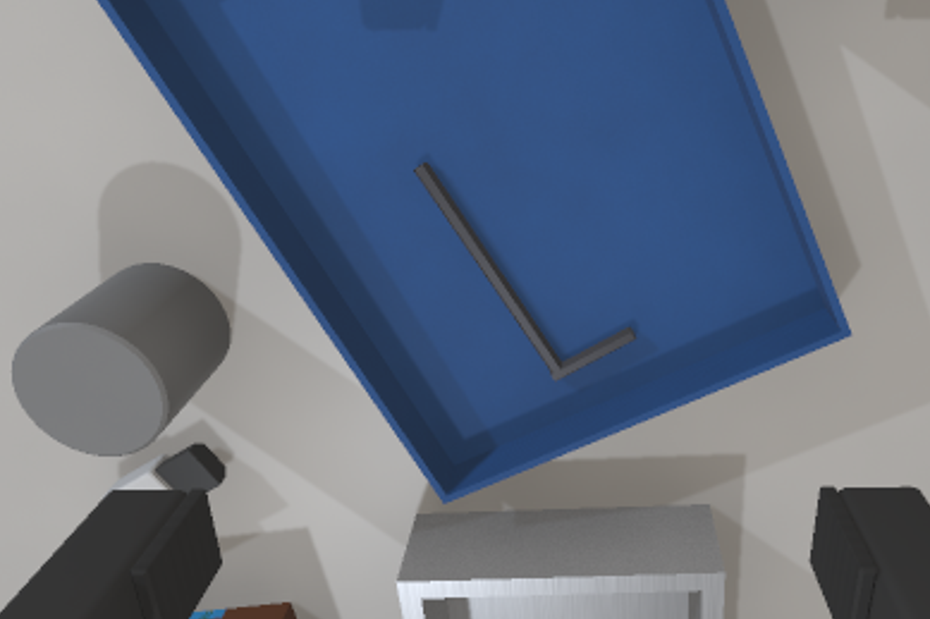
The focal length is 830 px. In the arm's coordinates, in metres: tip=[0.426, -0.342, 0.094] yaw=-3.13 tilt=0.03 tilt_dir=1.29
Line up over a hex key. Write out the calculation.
Hex key: at (510, 292)
Spot straight below the gripper: (541, 287)
Gap right in the picture: about -0.009 m
Gap up in the picture: about 0.000 m
Picture right, in the arm's axes = (cos(yaw), sin(yaw)) = (cos(-3.13), sin(-3.13)) = (-1.000, -0.012)
Picture up, in the arm's axes = (-sin(yaw), cos(yaw)) = (0.012, -1.000)
Move = gap right * picture right + gap up * picture up = -0.009 * (-1.000, -0.012) + 0.000 * (0.012, -1.000) = (0.009, 0.000) m
Goal = tip + move = (0.426, -0.342) + (0.009, 0.000) = (0.435, -0.342) m
Length of the move = sqrt(0.009^2 + 0.000^2) = 0.009 m
Lined up before moving (within 0.02 m)? 0.009 < 0.02, so yes
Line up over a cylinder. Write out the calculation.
Cylinder: at (123, 359)
Spot straight below the gripper: (541, 287)
Gap right in the picture: about -0.096 m
Gap up in the picture: about -0.002 m
Picture right, in the arm's axes = (cos(yaw), sin(yaw)) = (cos(-3.13), sin(-3.13)) = (-1.000, -0.012)
Picture up, in the arm's axes = (-sin(yaw), cos(yaw)) = (0.012, -1.000)
Move = gap right * picture right + gap up * picture up = -0.096 * (-1.000, -0.012) + (-0.002) * (0.012, -1.000) = (0.096, 0.003) m
Goal = tip + move = (0.426, -0.342) + (0.096, 0.003) = (0.522, -0.339) m
Length of the move = sqrt(0.096^2 + 0.003^2) = 0.096 m
Lined up before moving (within 0.02 m)? 0.096 >= 0.02, so no
